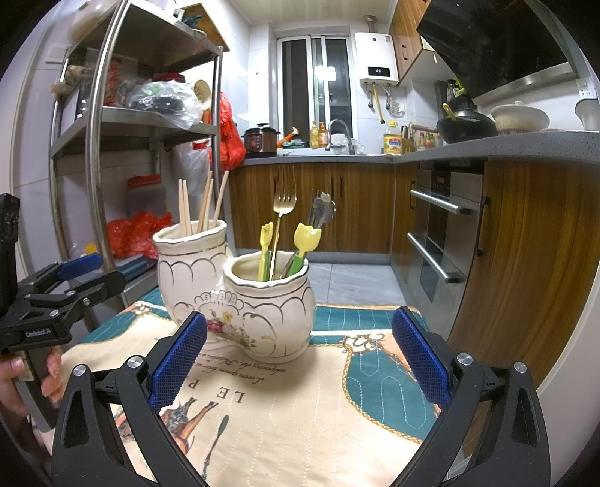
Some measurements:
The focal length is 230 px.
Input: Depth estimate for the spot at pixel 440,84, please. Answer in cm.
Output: It's 125.5 centimeters away.
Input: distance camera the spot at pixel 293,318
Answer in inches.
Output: It's roughly 7.8 inches from the lens.
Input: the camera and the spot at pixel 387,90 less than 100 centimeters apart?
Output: nope
